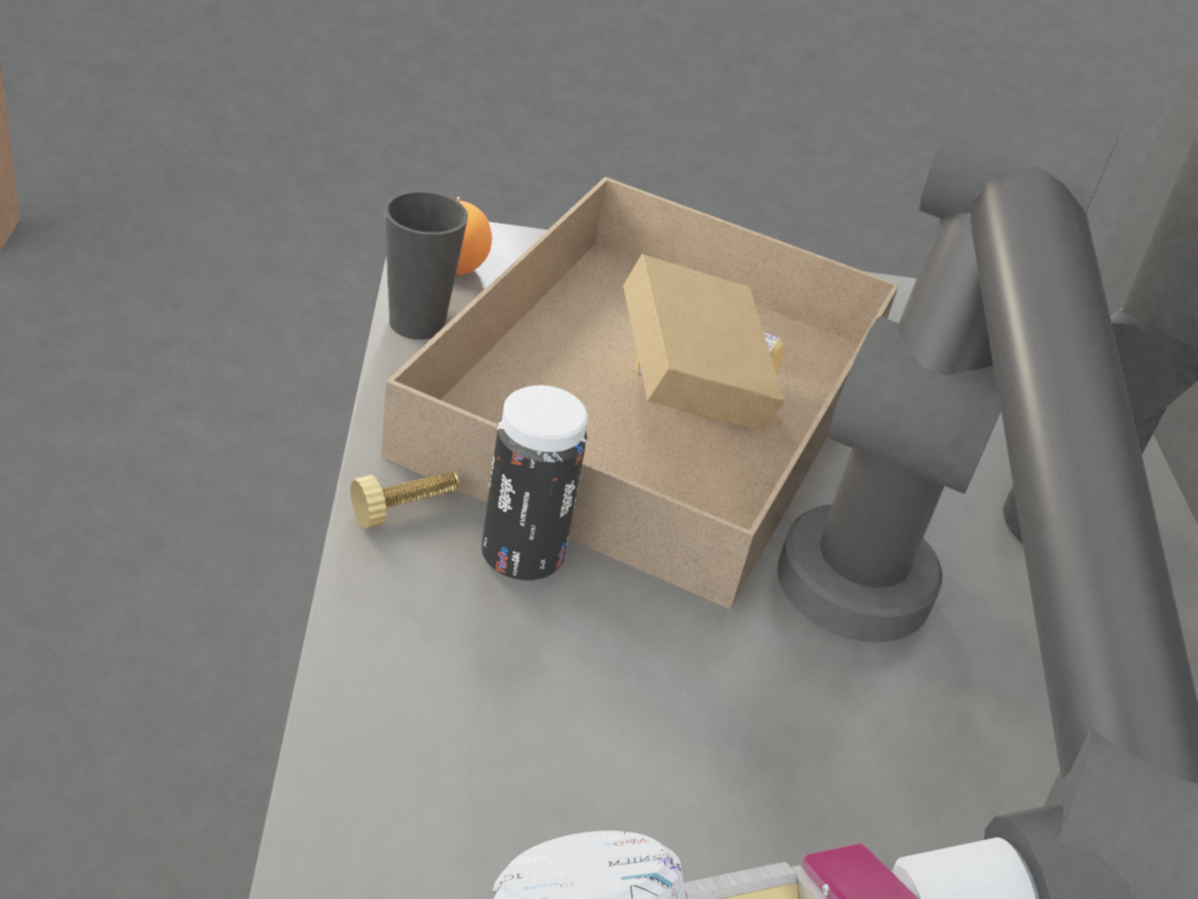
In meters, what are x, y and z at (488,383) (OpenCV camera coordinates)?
(-0.094, -0.057, 1.193)

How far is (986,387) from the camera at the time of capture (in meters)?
0.91

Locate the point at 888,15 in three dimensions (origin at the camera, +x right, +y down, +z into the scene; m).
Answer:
(0.798, -1.198, 3.866)

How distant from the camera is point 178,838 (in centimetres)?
158.2

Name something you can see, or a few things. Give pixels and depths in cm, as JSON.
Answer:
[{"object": "box", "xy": [701, 345], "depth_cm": 110.6}, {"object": "jar", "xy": [534, 482], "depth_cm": 95.6}]

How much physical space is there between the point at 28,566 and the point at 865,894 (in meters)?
1.51

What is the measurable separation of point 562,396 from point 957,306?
271 mm

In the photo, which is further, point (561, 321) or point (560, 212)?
point (560, 212)

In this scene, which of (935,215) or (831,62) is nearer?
(935,215)

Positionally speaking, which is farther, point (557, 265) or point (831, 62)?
point (831, 62)

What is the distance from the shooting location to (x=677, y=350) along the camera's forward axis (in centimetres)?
108.6

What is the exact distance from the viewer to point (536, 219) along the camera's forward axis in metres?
2.74

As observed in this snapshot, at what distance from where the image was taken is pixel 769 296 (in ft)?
4.40

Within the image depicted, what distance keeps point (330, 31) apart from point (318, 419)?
1.42 meters

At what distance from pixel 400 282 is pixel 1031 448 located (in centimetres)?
60.0

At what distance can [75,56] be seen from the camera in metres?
2.96

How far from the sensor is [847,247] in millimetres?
2844

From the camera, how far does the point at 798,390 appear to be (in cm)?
125.5
